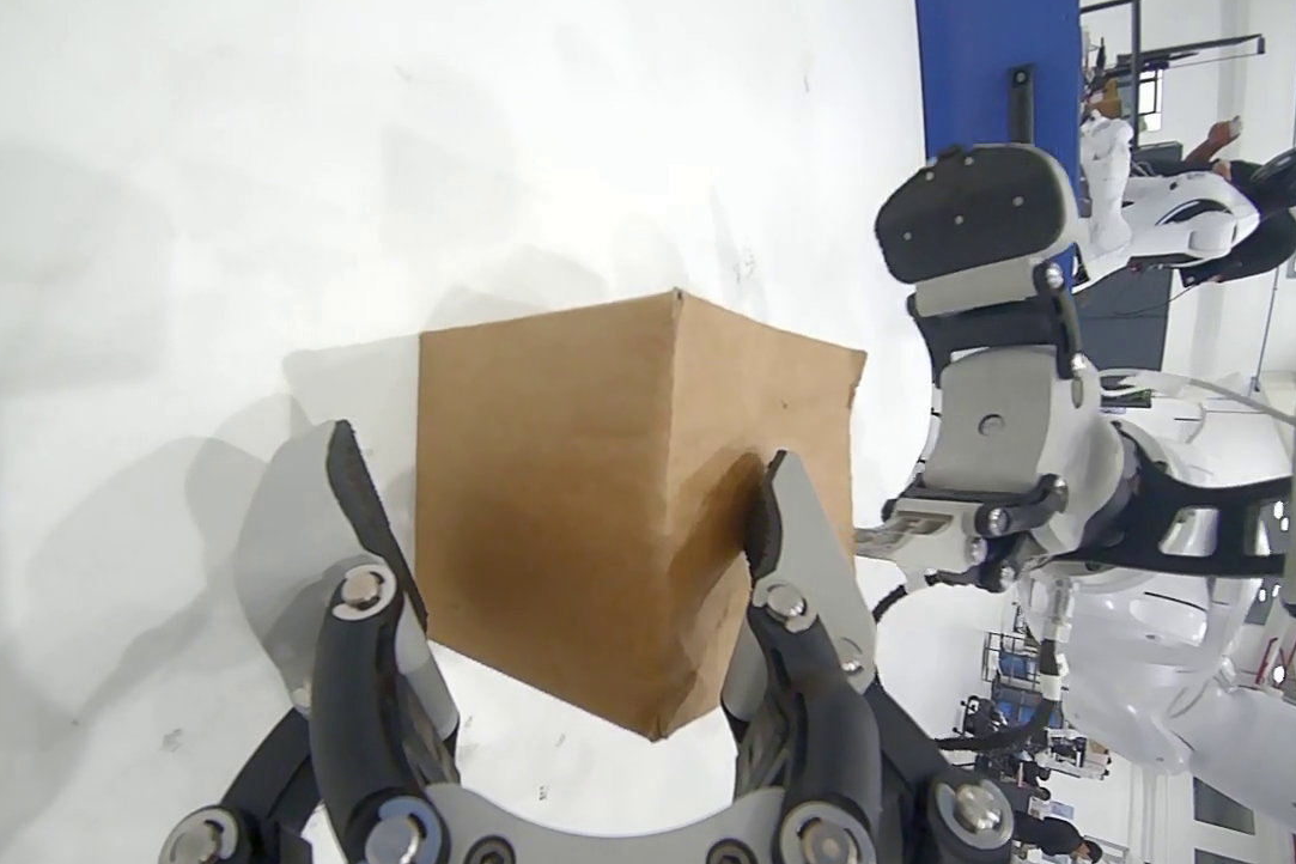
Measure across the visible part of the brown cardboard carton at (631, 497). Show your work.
Physical size ≈ 8.2 cm
Edge pixels: (617, 723), (645, 298)
Size in the image = sqrt((645 - 617)^2 + (723 - 298)^2) = 426 px
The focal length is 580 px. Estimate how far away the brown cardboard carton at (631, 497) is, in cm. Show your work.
Depth = focal length * physical size / size in the image = 580 * 8.2 / 426 = 11.2 cm
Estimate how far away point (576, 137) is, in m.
0.183
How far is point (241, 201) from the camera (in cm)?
11.2
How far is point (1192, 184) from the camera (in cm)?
161.5
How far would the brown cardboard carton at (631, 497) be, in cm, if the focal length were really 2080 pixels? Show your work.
Depth = focal length * physical size / size in the image = 2080 * 8.2 / 426 = 40.0 cm
